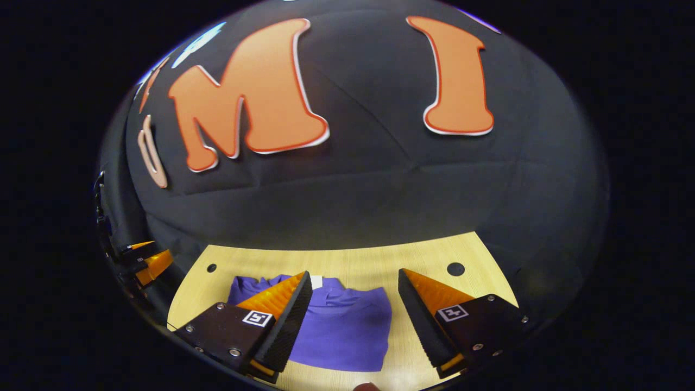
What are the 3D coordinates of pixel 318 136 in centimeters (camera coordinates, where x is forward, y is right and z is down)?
(25.9, -4.7, -11.5)

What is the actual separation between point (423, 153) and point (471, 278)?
0.392 metres

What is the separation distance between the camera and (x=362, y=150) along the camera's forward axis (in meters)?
0.280

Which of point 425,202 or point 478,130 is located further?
point 425,202

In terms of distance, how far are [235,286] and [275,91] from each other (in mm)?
583

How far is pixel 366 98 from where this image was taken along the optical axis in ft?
0.704

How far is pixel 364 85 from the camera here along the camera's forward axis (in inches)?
7.83

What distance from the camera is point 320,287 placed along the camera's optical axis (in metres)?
0.396

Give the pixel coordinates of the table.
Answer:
(413, 266)

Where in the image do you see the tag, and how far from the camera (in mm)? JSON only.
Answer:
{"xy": [316, 281], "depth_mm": 415}

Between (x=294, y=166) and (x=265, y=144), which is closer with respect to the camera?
(x=265, y=144)

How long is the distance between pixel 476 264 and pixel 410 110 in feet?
1.589

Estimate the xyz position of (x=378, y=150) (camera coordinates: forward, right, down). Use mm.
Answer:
(280, 51, -95)

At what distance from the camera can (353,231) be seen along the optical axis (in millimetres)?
459

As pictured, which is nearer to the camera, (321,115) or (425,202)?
(321,115)

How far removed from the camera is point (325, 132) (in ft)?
0.836

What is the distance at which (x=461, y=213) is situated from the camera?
1.344 feet

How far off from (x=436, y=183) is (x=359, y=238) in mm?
270

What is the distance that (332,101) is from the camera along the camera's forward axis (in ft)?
0.714

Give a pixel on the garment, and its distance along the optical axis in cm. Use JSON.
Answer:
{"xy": [347, 326], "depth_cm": 29.0}
